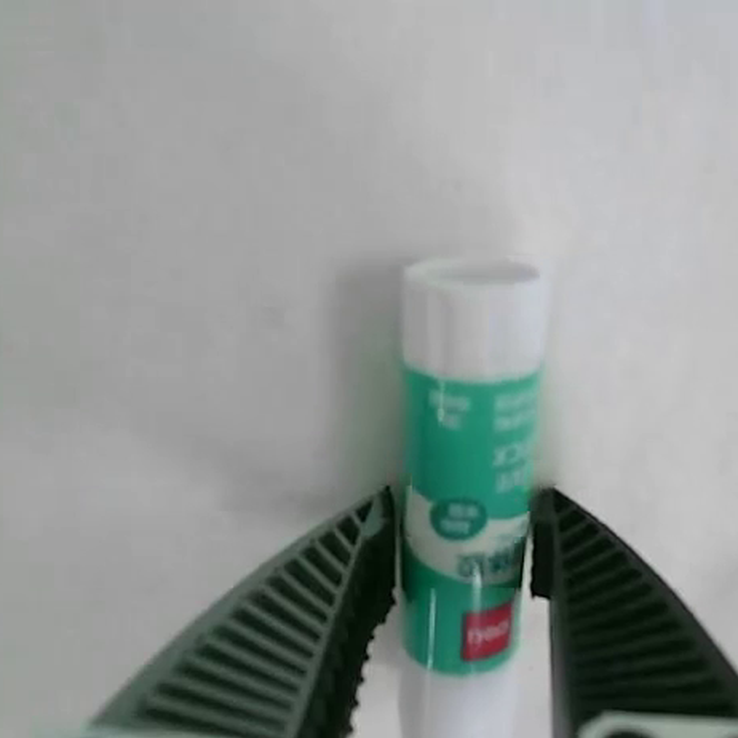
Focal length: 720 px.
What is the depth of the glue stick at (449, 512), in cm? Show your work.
Physical size ≈ 2.1 cm
Edges: (403, 512), (529, 513)
Size in the image = √((529 − 403)² + (513 − 512)²) = 126 px
Depth = focal length × physical size ÷ size in the image = 720 × 2.1 ÷ 126 = 12.0 cm
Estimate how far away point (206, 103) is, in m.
0.11
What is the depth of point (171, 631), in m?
0.14
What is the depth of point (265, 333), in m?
0.13
